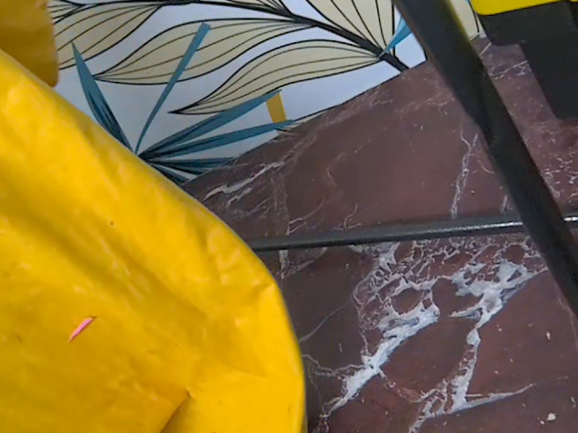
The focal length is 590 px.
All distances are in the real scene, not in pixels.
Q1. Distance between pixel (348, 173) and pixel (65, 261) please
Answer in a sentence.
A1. It comes to 314 mm.

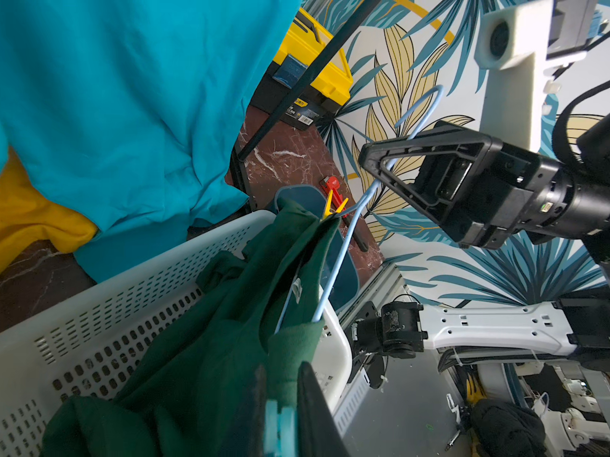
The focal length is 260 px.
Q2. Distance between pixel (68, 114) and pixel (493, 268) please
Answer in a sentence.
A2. It comes to 849 mm.

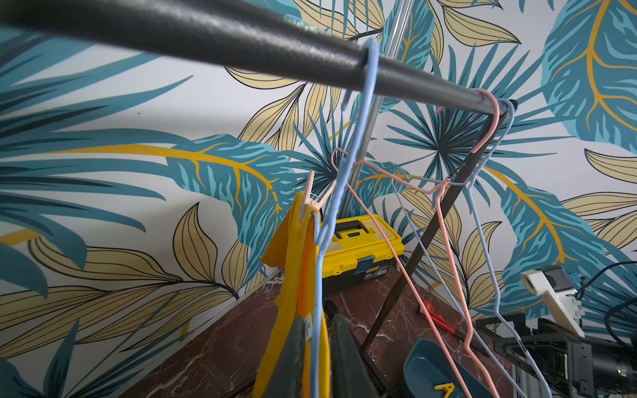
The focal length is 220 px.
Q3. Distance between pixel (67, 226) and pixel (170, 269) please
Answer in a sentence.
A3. It comes to 185 mm.

